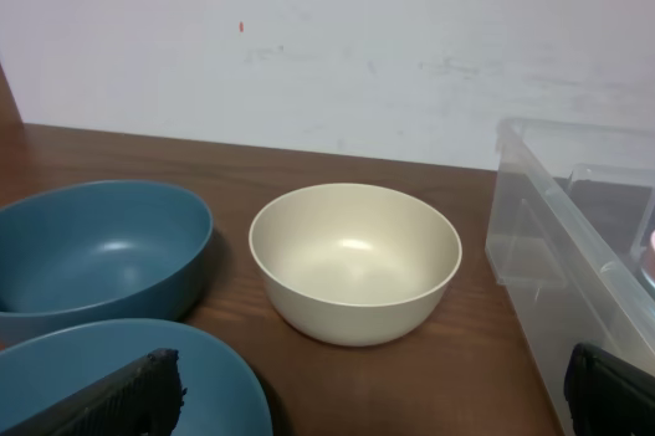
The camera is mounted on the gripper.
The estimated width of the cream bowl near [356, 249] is 15.5 centimetres.
